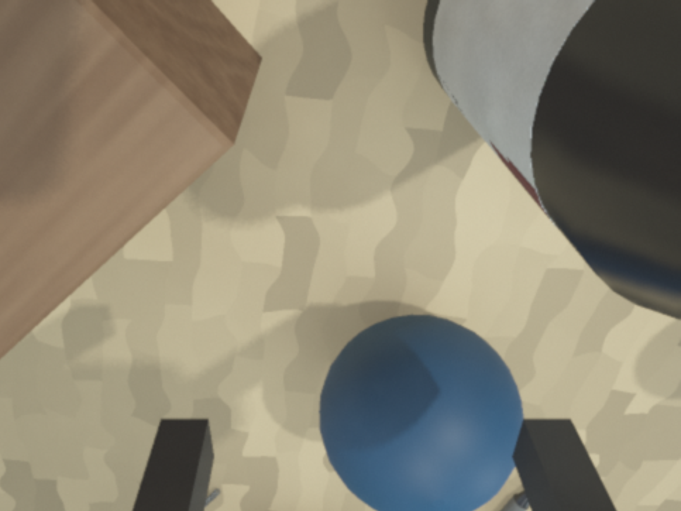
- remaining stroke from the gripper tips to the ball: 2.8 centimetres
- finger-to-block gap: 7.9 centimetres
- fingertip proximity the surface at 436,467 or the bottle: the surface at 436,467
